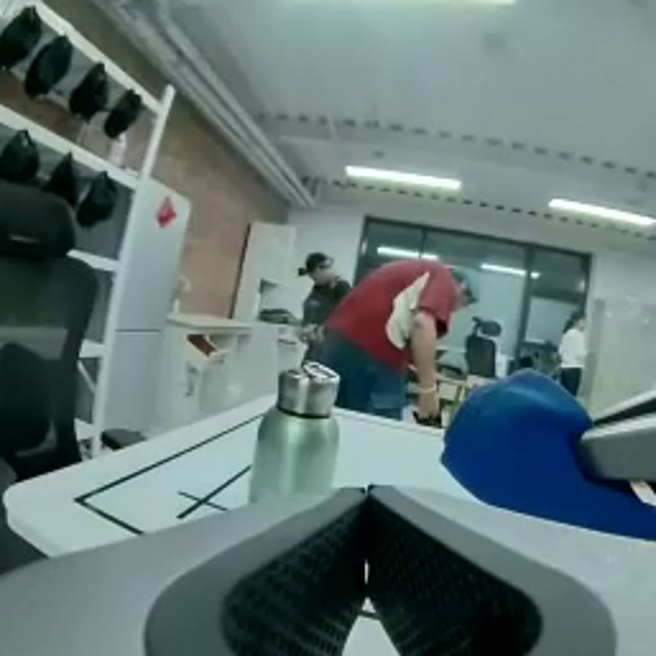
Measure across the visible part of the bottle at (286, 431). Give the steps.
Physical span ≈ 7.0 cm
Edge pixels: (258, 429), (337, 436)
Span in pixels = √((337 − 258)² + (436 − 429)²) = 79 px
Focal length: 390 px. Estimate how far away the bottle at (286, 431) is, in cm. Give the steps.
Depth = focal length × physical span / span in pixels = 390 × 7.0 / 79 = 34.6 cm
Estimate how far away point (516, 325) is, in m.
4.802
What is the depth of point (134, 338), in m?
1.989
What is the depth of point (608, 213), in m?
3.716
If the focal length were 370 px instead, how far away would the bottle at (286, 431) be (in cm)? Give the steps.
Depth = focal length × physical span / span in pixels = 370 × 7.0 / 79 = 32.8 cm
